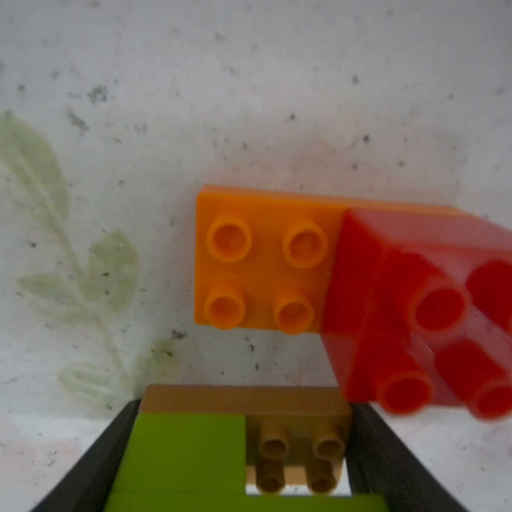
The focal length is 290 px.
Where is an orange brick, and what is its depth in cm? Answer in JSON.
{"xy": [266, 235], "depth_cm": 6.2}
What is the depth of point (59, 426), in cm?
10.0
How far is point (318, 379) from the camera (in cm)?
9.2
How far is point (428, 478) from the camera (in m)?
0.062
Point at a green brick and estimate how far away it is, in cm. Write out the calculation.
Position in the image: (183, 454)
Opposite edges: (124, 452), (244, 454)
Span in pixels = √((244 − 124)² + (454 − 452)²) = 120 px
Physical span ≈ 3.1 cm
Distance = focal length × physical span ÷ span in pixels = 290 × 3.1 ÷ 120 = 7.5 cm
